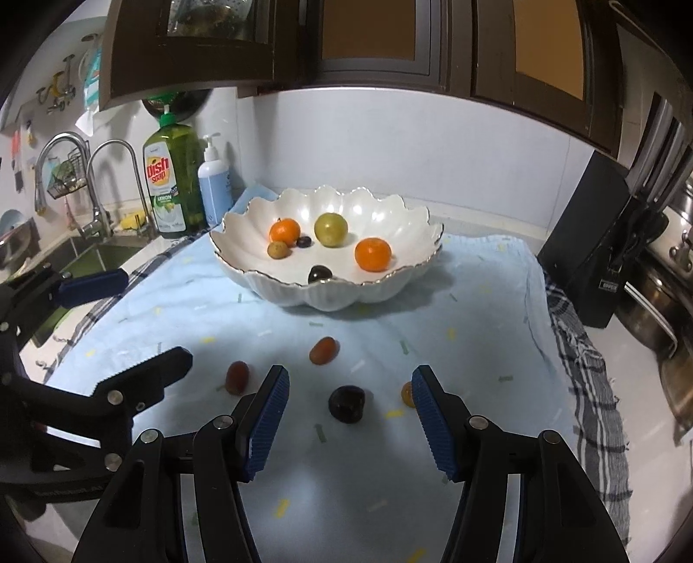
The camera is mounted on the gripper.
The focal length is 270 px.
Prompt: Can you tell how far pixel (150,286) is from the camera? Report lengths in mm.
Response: 305 mm

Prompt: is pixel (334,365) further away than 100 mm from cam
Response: Yes

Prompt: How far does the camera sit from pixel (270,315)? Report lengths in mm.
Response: 275 mm

